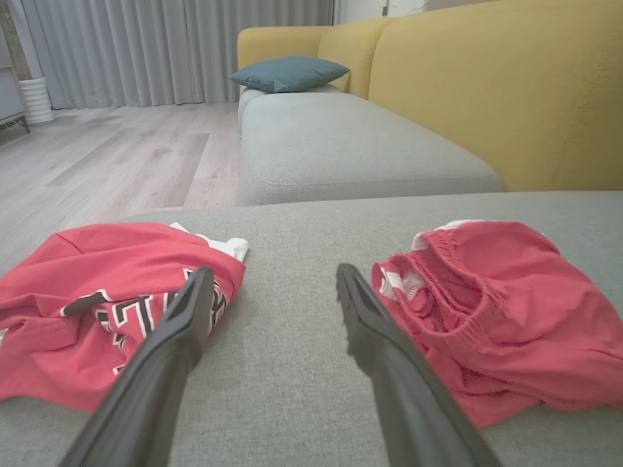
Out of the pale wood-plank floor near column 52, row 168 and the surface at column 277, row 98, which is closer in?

the surface at column 277, row 98

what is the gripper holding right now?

nothing, it's empty

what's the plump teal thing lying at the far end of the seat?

pillow

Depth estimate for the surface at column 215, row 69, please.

333 centimetres

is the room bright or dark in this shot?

bright, with soft light

